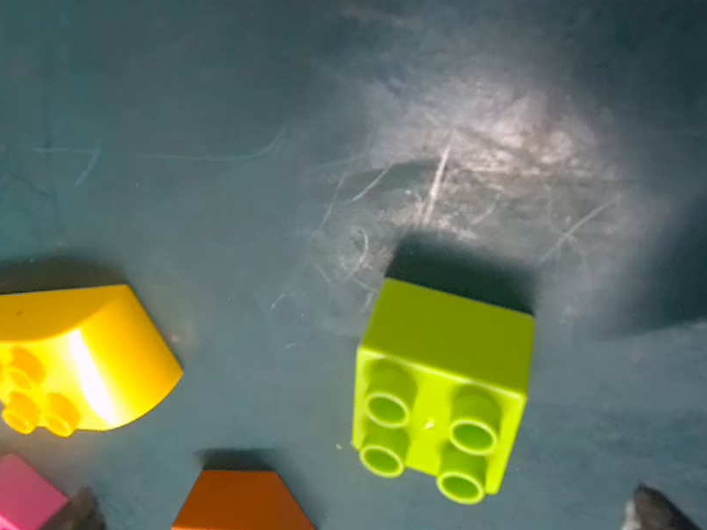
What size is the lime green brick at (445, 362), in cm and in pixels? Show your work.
Physical size ≈ 3.5 cm
Opposite edges: (418, 470), (462, 296)
Size in the image = √((462 - 418)² + (470 - 296)²) = 179 px
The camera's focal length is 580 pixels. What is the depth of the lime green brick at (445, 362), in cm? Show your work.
Depth = focal length · physical size / size in the image = 580 · 3.5 / 179 = 11.3 cm
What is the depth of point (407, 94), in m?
0.098
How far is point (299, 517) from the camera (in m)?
0.183
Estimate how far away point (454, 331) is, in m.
0.111
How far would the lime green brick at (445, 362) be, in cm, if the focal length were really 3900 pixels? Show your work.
Depth = focal length · physical size / size in the image = 3900 · 3.5 / 179 = 76.3 cm
